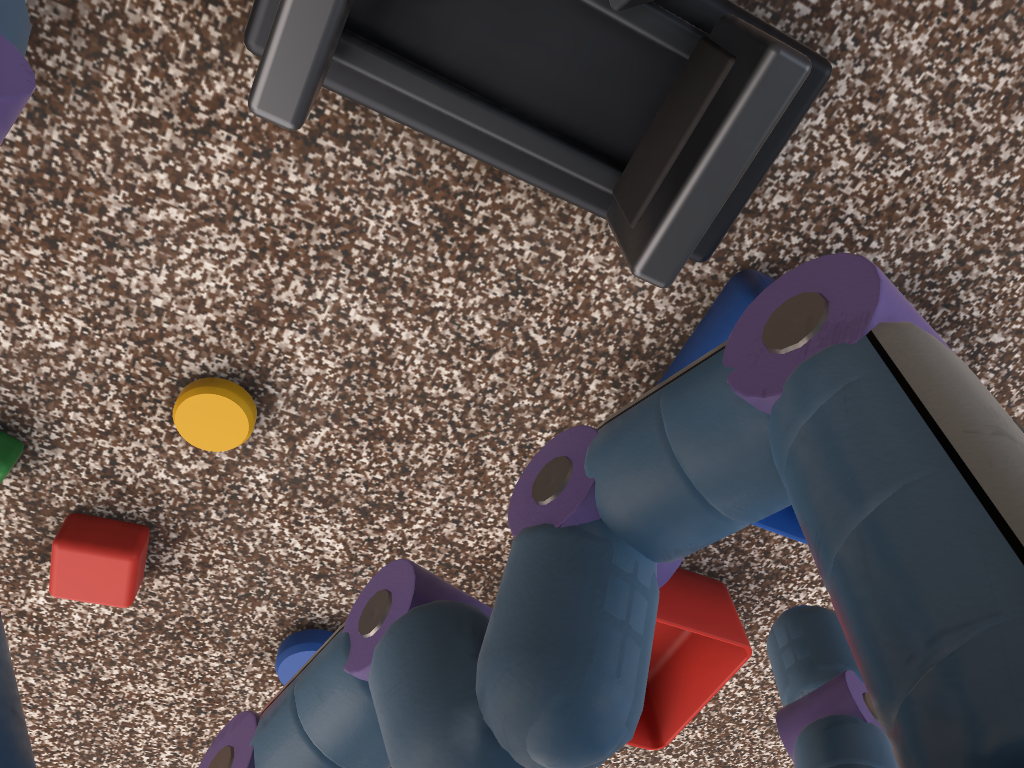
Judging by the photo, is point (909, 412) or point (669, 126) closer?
point (909, 412)

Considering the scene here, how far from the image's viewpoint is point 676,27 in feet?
1.031

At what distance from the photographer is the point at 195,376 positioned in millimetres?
421

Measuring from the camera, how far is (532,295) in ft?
1.350

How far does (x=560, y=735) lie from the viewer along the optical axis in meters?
0.097

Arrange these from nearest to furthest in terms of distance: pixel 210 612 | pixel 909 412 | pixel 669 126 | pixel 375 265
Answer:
pixel 909 412 → pixel 669 126 → pixel 375 265 → pixel 210 612

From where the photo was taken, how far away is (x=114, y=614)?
50.8 cm

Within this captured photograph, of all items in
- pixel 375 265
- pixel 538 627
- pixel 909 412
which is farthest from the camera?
pixel 375 265

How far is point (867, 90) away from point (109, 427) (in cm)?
40.7

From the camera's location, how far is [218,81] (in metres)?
0.345

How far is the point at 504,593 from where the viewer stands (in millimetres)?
110

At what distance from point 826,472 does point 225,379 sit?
38.0 cm

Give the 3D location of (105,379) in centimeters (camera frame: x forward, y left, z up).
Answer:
(41.8, 20.6, 0.2)

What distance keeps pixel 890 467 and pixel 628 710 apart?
47mm

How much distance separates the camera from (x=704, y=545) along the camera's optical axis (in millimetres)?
111

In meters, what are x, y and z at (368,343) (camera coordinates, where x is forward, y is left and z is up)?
(0.419, 0.073, 0.021)

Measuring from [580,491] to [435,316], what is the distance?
0.309 meters

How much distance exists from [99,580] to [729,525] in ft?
1.446

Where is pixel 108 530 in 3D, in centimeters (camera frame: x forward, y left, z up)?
(45.6, 22.3, -8.1)

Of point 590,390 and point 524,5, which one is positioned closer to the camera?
point 524,5

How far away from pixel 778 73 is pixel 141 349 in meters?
0.318

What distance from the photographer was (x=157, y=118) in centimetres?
35.1

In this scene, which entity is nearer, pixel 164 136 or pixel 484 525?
pixel 164 136
